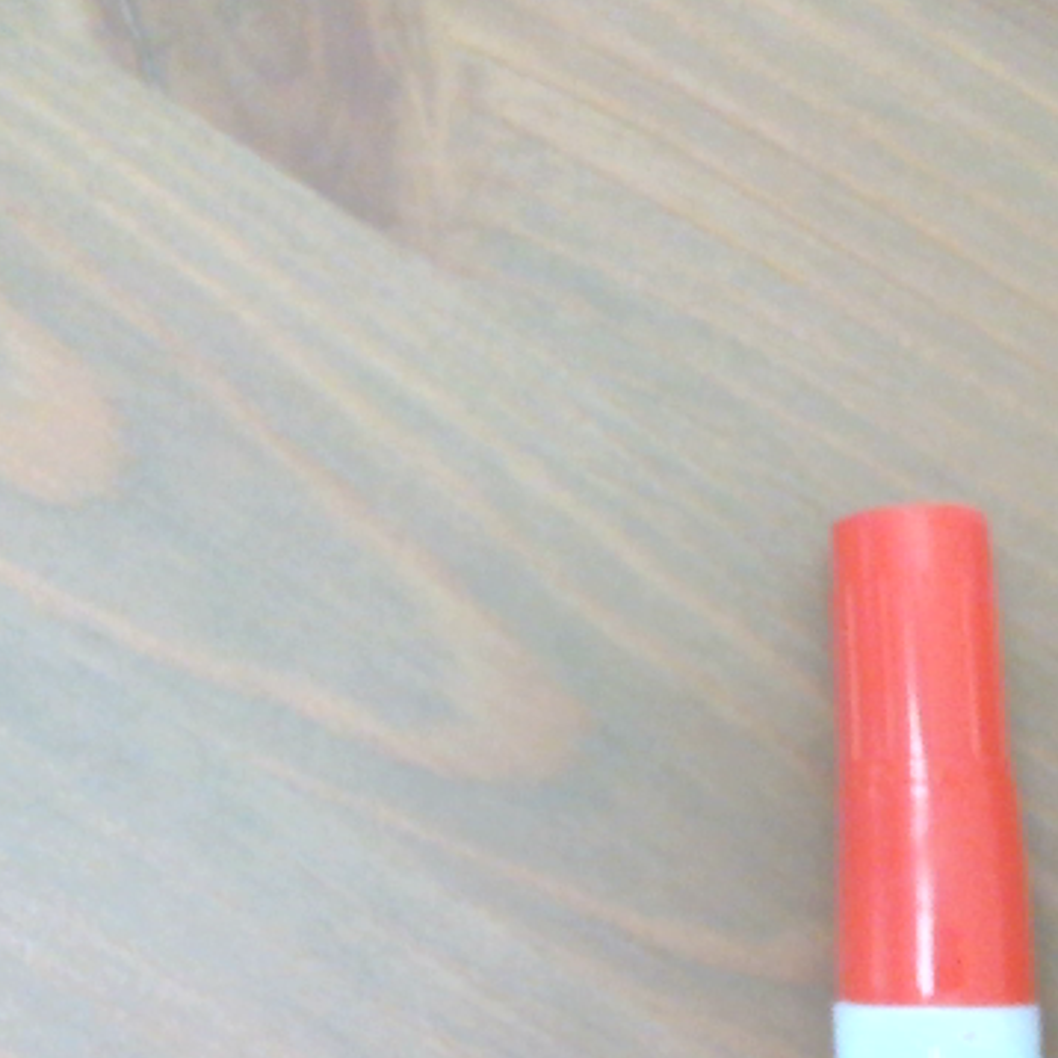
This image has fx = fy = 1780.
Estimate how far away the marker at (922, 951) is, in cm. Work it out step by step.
Physical size: about 1.4 cm
Edges: (840, 955), (1029, 948)
Size in the image = sqrt((1029 - 840)^2 + (955 - 948)^2) = 189 px
Distance from the camera = focal length * physical size / size in the image = 1780 * 1.4 / 189 = 13.2 cm
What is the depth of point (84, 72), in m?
0.156
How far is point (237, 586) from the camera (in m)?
0.152
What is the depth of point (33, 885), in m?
0.148
